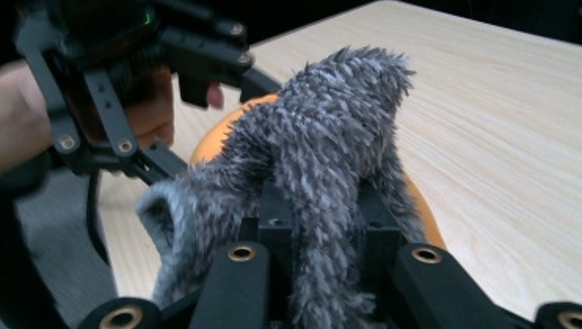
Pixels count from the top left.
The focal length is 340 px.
Q1. hey which is further back, the spot at [548, 94] or the spot at [375, 190]
Reply in plain English.
A1. Between the spot at [548, 94] and the spot at [375, 190], the one lying at greater depth is the spot at [548, 94].

Q2. hey which is further back, the spot at [363, 163] or the spot at [127, 263]
Reply in plain English.
A2. Between the spot at [363, 163] and the spot at [127, 263], the one lying at greater depth is the spot at [127, 263].

Q3. hey which is further back, the spot at [138, 88] or the spot at [403, 249]
Reply in plain English.
A3. Between the spot at [138, 88] and the spot at [403, 249], the one lying at greater depth is the spot at [138, 88].

Q4. What's the camera's distance to the spot at [284, 253]? Reply in plain English.
A4. The spot at [284, 253] lies at roughly 7.3 cm from the camera.

Q5. Measure how far the spot at [375, 190] and the spot at [548, 94] are from each other. Reply in plain English.
A5. Going straight from the spot at [375, 190] to the spot at [548, 94] covers 39.7 cm.

